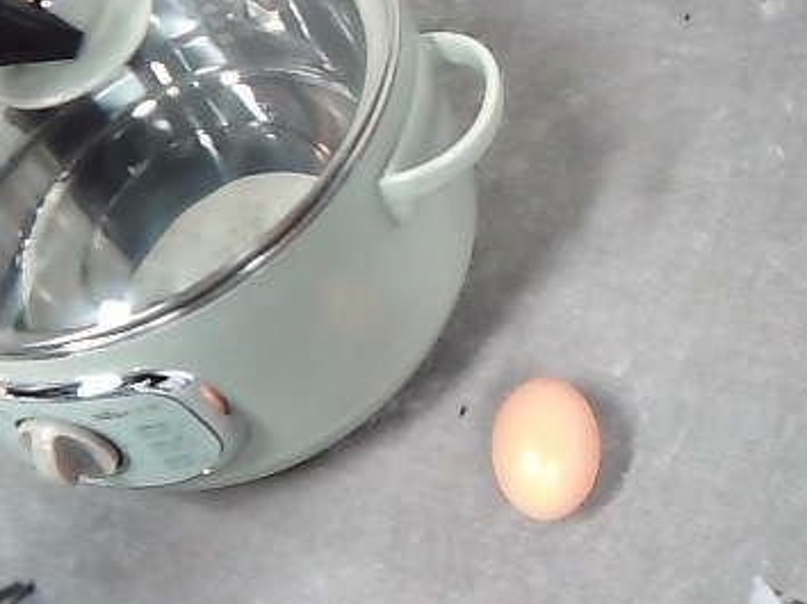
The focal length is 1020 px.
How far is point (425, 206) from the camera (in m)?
0.385
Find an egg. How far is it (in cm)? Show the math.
Position in the image: (548, 445)
Edges: (547, 377), (547, 520)
Size in pixels = 520 - 377 = 143 px
Actual size ≈ 5.7 cm
Distance from the camera = focal length * actual size / size in pixels = 1020 * 5.7 / 143 = 40.7 cm
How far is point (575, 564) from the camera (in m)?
0.406
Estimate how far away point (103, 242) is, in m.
0.499
